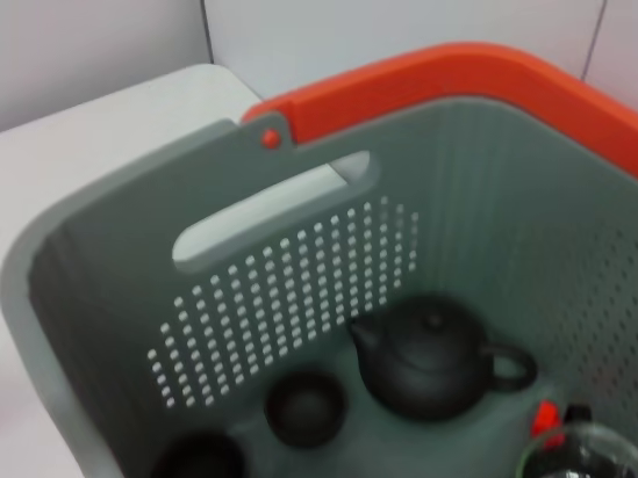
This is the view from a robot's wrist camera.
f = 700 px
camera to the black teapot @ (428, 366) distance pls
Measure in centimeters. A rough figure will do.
38cm.
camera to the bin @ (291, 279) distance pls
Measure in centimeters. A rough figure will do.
37cm.
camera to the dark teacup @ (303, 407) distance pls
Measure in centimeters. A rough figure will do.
40cm.
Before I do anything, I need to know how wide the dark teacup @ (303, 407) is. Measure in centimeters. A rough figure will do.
4cm.
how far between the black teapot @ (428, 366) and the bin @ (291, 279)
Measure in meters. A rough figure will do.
0.09m.
